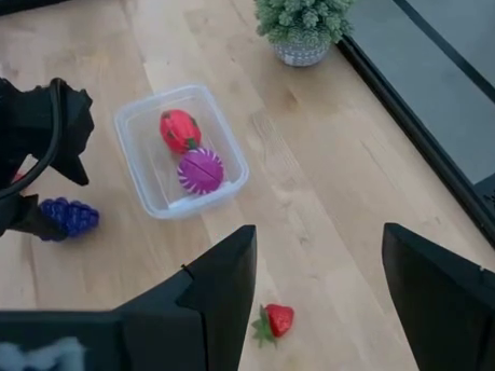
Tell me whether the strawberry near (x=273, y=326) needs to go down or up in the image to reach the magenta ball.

Up

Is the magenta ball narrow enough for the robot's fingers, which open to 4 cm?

No

